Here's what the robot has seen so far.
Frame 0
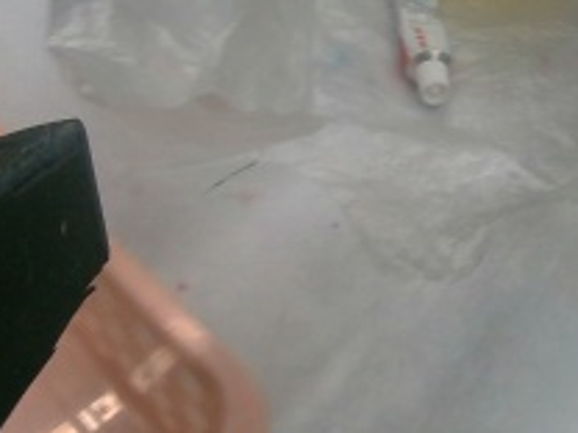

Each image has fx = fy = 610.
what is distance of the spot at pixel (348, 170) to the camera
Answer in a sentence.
Relative to the camera, the spot at pixel (348, 170) sits at a depth of 0.247 meters.
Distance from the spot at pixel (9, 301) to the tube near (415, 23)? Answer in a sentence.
The tube near (415, 23) and the spot at pixel (9, 301) are 0.256 meters apart.
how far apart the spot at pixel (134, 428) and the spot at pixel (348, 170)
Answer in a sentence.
Between the spot at pixel (134, 428) and the spot at pixel (348, 170), the distance is 0.122 meters.
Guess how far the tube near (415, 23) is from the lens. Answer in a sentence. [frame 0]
The distance between the lens and the tube near (415, 23) is 0.286 meters.
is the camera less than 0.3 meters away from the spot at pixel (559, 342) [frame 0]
Yes.
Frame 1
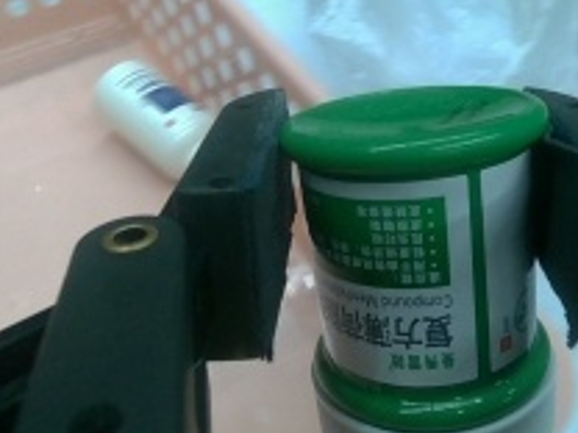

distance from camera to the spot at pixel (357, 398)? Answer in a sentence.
The spot at pixel (357, 398) is at a depth of 0.095 meters.
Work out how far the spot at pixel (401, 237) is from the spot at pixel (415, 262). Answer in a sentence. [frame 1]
The real-world distance between the spot at pixel (401, 237) and the spot at pixel (415, 262) is approximately 0.004 meters.
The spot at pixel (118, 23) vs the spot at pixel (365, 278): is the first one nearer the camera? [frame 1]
No.
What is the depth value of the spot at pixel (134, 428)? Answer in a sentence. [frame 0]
Seen from the camera, the spot at pixel (134, 428) lies at a depth of 0.187 meters.
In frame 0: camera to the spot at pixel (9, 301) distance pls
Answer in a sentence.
The spot at pixel (9, 301) lies at roughly 0.071 meters from the camera.
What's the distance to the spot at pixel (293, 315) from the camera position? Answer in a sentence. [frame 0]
The z-distance from the camera to the spot at pixel (293, 315) is 0.211 meters.
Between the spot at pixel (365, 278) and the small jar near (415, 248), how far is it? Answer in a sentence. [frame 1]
The vector from the small jar near (415, 248) to the spot at pixel (365, 278) has a length of 0.010 meters.
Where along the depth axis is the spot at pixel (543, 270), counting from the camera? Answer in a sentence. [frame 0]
The camera sees the spot at pixel (543, 270) at a depth of 0.219 meters.
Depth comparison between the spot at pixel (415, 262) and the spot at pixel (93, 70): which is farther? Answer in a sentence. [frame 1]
Of the two, the spot at pixel (415, 262) and the spot at pixel (93, 70), the farther is the spot at pixel (93, 70).
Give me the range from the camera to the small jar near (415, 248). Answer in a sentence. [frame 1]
From where the picture was taken, the small jar near (415, 248) is about 0.081 meters away.
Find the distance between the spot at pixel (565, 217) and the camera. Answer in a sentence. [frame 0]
The estimated depth of the spot at pixel (565, 217) from the camera is 0.233 meters.
